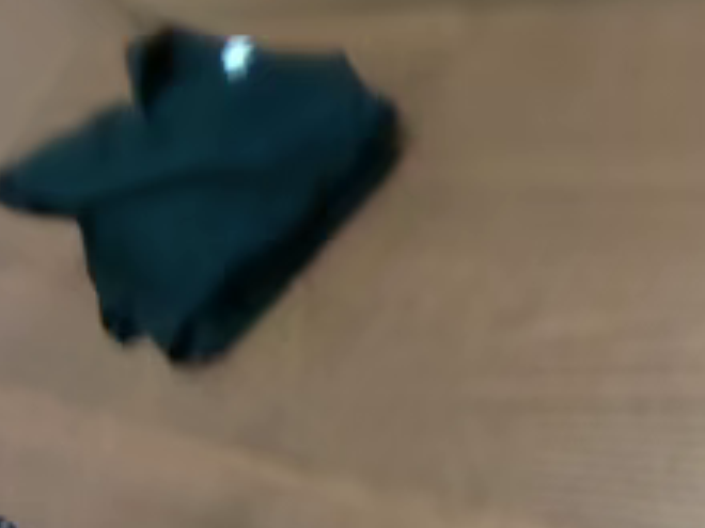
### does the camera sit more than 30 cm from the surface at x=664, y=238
yes

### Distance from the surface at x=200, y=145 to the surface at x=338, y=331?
15.5 cm

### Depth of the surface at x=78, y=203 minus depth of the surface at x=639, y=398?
19.3 cm

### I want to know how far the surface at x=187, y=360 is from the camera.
74.7 cm

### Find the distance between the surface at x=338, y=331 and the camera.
69.8 cm

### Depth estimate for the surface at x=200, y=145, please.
71.6 cm

